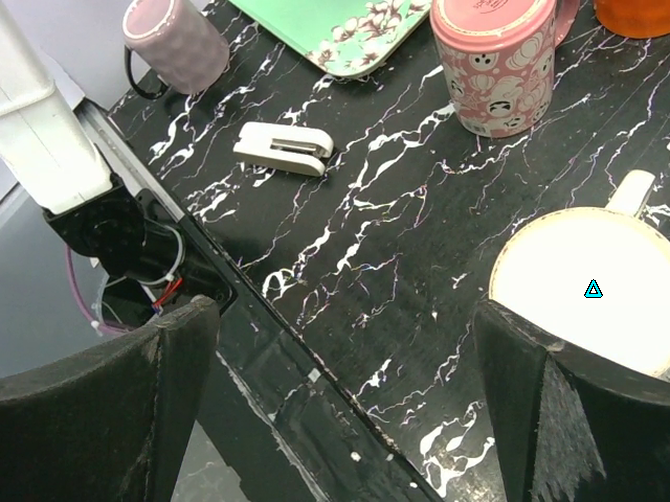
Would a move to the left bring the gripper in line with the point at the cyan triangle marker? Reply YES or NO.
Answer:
NO
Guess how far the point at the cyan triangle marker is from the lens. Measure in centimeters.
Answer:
It's roughly 23.8 cm from the lens.
